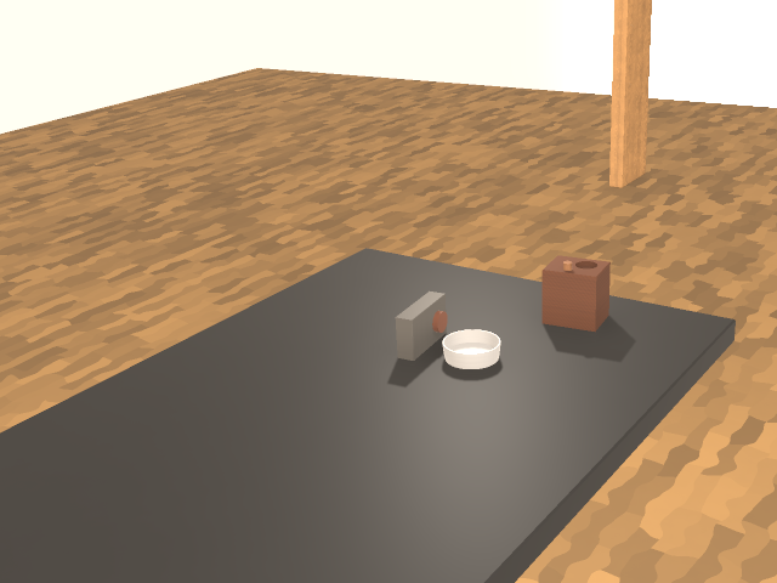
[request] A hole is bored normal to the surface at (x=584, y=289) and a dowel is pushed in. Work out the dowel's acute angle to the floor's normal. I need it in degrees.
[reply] 90
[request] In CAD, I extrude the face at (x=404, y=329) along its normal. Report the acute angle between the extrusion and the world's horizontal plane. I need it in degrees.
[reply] 0
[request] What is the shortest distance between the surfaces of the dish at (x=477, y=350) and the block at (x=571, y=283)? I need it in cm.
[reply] 8.9
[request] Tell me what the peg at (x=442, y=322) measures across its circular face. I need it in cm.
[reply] 2.5
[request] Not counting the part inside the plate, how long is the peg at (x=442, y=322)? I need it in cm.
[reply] 0.7
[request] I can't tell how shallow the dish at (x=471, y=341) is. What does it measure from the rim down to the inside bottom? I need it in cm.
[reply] 1.5
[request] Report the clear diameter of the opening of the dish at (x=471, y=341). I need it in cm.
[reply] 6.1
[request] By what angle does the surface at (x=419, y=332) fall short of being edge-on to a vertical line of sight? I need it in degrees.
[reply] 0
